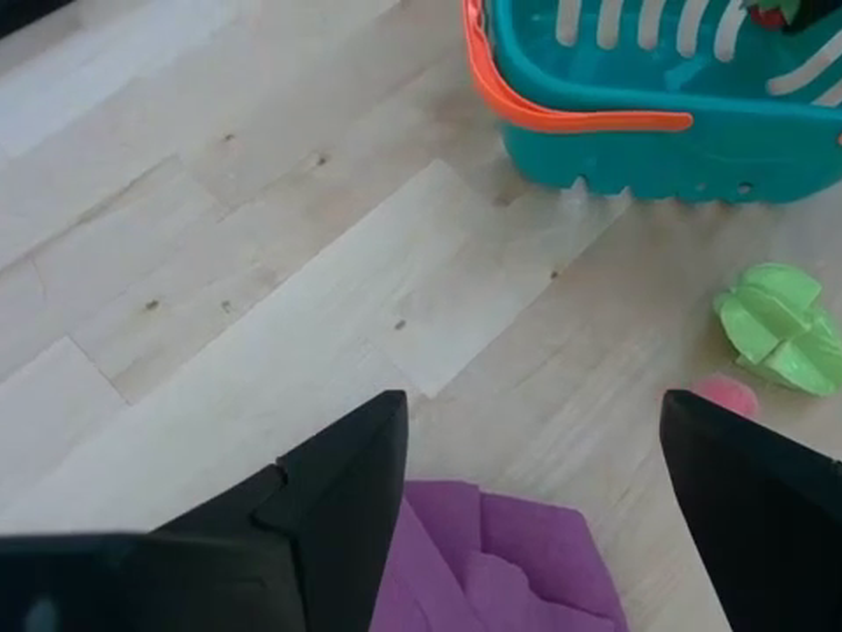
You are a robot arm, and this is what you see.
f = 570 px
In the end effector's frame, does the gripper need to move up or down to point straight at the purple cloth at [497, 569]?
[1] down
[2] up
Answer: [1]
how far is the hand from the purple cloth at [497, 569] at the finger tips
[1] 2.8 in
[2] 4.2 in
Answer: [2]
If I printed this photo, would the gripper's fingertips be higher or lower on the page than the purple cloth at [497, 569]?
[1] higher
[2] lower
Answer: [1]
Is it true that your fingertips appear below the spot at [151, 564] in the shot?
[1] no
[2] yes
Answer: [1]
